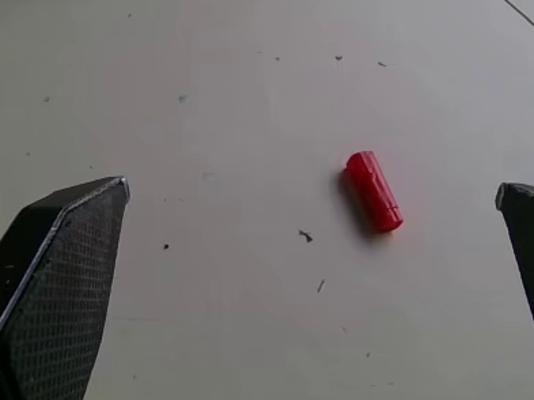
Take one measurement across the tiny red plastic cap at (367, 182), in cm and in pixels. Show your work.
Physical size ≈ 3.5 cm
Opposite edges: (354, 154), (391, 230)
Size in the image = √((391 - 354)² + (230 - 154)²) = 85 px
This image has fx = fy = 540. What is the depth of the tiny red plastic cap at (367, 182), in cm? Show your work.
Depth = focal length × physical size / size in the image = 540 × 3.5 / 85 = 22.2 cm
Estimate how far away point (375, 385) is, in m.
0.18
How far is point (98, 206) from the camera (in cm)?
8.7
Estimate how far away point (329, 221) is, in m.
0.22
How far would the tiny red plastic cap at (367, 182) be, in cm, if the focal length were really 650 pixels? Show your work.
Depth = focal length × physical size / size in the image = 650 × 3.5 / 85 = 26.8 cm
